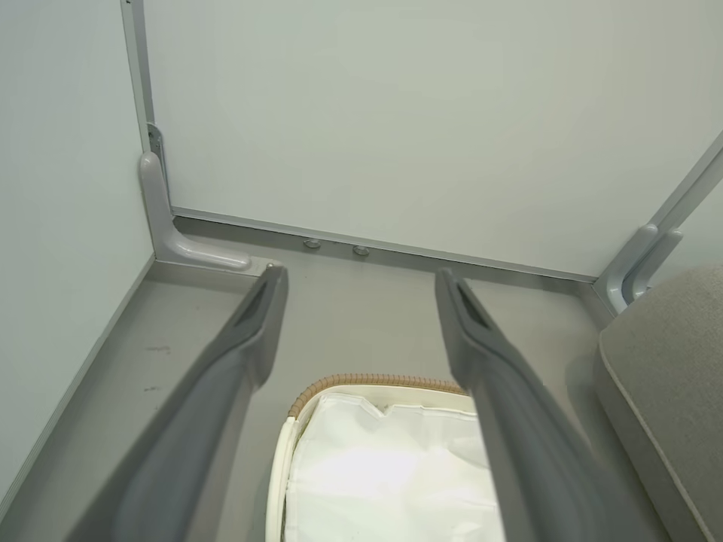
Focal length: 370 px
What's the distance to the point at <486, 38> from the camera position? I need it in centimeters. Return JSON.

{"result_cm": 51.3}

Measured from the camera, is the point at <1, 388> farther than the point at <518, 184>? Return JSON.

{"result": false}

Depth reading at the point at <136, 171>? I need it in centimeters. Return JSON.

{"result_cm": 47.6}

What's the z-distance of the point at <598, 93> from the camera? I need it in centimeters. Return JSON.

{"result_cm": 57.2}

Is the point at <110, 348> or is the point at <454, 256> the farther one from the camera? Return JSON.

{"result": "point at <454, 256>"}

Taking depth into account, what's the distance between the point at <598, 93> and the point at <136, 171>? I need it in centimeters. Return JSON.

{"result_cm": 70.7}

